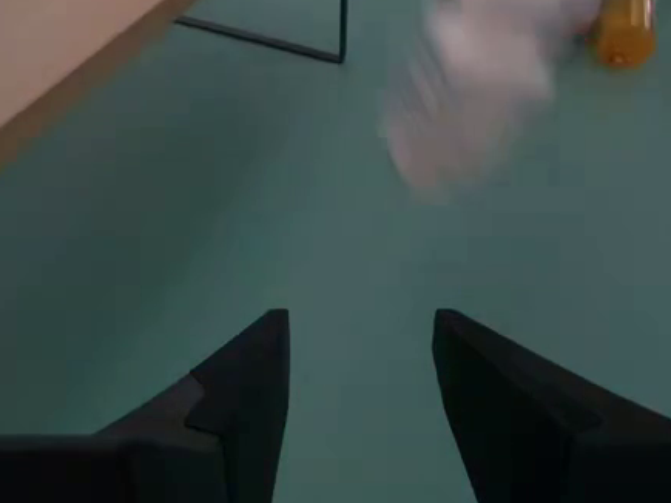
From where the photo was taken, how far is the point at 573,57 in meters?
0.429

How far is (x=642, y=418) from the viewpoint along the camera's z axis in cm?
6.2

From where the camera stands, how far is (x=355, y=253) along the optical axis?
0.316 m

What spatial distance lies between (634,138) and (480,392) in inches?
14.37

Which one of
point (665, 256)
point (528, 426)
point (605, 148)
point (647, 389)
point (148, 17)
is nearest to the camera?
point (528, 426)

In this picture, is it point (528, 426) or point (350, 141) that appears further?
point (350, 141)

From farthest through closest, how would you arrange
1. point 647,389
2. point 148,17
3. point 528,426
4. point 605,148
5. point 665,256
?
point 605,148 → point 665,256 → point 647,389 → point 148,17 → point 528,426

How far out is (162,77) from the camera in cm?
42.3

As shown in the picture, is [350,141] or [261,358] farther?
[350,141]

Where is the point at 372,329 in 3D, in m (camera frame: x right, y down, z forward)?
(0.021, 0.044, 0.285)

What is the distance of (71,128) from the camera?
38.8cm

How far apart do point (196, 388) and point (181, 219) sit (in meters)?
0.279

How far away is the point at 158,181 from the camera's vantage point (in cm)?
35.3

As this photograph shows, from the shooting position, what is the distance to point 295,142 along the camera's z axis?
0.374 metres

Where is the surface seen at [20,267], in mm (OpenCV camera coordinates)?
(-202, 10, 311)

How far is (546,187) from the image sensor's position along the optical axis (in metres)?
0.345

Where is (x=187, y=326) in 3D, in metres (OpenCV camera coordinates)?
(-0.086, 0.043, 0.286)

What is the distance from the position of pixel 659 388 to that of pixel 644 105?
235mm

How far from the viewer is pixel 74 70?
7.53 inches

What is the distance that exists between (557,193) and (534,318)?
0.332ft

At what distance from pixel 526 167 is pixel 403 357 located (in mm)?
173

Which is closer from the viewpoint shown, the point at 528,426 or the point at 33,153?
the point at 528,426

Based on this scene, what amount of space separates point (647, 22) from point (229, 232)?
369 millimetres
